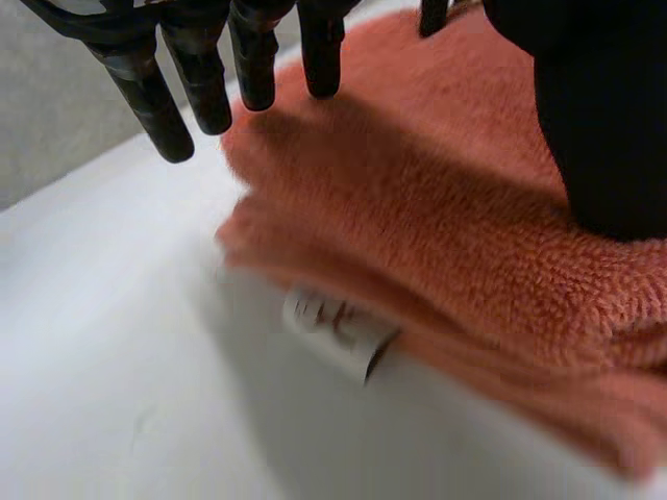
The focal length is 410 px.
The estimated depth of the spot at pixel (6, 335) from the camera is 25.1 cm.
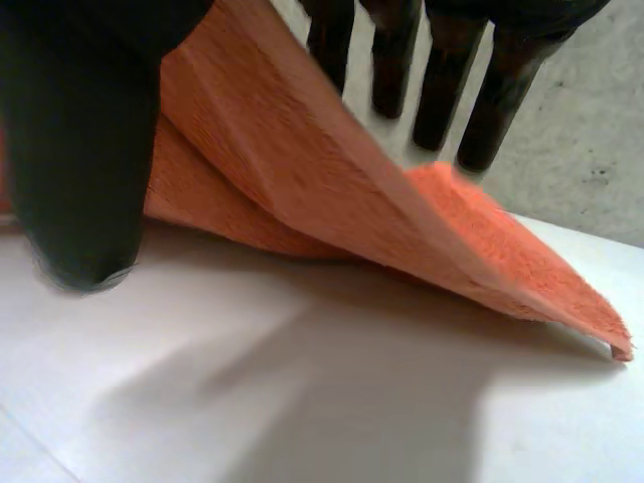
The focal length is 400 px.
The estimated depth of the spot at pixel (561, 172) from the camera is 49.9 cm.
